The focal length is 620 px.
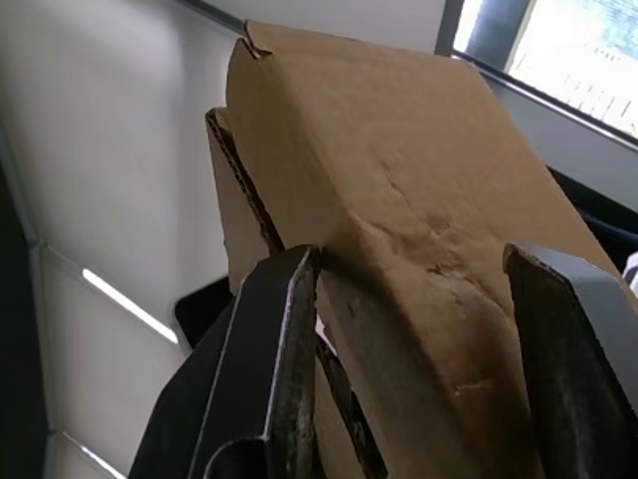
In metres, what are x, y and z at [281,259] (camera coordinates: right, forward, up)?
(-0.005, 0.090, -0.003)

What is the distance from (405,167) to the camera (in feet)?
0.371

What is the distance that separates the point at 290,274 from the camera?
8.4 centimetres

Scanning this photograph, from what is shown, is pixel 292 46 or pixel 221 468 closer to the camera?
pixel 221 468

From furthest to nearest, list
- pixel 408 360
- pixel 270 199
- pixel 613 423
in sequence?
pixel 270 199 → pixel 408 360 → pixel 613 423

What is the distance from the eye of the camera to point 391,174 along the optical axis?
0.109 metres

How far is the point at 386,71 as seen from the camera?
0.437 feet

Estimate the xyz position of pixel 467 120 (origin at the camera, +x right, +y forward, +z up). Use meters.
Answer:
(0.034, 0.137, 0.027)

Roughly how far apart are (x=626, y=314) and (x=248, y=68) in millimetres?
82

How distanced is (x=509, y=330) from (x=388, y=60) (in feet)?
0.231

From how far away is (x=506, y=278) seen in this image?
0.105 meters

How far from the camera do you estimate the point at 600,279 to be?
0.250 ft

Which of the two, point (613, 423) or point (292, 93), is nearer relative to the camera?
point (613, 423)

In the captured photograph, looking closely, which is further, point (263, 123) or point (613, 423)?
point (263, 123)

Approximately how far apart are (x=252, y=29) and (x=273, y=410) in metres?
0.082

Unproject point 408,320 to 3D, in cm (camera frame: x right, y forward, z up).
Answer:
(1.3, 8.9, -1.2)

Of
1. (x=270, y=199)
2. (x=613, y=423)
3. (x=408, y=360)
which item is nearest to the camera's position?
(x=613, y=423)

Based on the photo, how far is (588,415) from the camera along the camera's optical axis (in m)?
0.066

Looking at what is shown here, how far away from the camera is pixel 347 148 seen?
108 millimetres

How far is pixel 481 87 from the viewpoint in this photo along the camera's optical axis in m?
0.154

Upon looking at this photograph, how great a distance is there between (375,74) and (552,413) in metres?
0.081

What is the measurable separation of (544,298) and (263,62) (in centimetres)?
6.8

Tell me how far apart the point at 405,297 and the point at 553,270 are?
2.2cm
